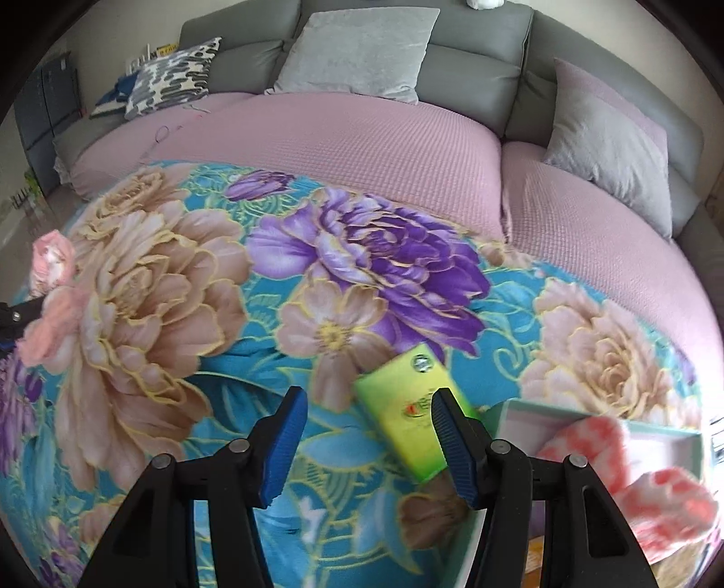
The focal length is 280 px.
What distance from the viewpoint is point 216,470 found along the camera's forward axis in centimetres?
6.2

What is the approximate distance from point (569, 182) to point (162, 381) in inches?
24.71

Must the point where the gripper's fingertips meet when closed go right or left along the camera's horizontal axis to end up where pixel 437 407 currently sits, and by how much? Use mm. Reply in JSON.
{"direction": "right", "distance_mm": 27}

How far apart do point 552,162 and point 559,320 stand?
0.448 metres

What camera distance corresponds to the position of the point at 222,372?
15.2cm

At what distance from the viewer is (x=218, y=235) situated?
0.696 feet

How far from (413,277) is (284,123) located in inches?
15.04

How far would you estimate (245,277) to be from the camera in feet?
0.626

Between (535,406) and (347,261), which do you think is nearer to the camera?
(535,406)

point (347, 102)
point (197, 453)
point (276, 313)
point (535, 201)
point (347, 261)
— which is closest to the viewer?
point (197, 453)

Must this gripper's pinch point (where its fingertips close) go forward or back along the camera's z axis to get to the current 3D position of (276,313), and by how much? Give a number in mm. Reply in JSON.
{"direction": "forward", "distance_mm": 48}

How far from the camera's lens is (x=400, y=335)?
6.90 inches

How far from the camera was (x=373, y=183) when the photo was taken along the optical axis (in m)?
0.283

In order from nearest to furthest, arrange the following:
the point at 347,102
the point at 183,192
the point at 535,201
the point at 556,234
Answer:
1. the point at 183,192
2. the point at 556,234
3. the point at 535,201
4. the point at 347,102

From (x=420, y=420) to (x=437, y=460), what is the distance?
0.075ft

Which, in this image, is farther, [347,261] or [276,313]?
[347,261]

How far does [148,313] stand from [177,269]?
46 millimetres

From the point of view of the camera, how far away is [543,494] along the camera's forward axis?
0.193 feet

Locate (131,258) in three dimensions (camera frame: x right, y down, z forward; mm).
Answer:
(-225, -58, 190)

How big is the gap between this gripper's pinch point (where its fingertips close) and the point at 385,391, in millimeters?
12

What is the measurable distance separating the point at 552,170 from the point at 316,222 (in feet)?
1.596

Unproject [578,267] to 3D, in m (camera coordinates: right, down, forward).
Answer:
(0.259, -0.064, 0.265)

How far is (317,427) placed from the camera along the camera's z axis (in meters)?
0.142

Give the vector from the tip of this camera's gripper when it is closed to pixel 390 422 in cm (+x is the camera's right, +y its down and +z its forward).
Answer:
(1.1, 1.5, 0.3)

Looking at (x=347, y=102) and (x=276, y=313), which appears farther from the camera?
(x=347, y=102)

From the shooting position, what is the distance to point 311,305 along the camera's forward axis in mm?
182

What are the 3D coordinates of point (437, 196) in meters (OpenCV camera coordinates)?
(0.081, -0.141, 0.290)
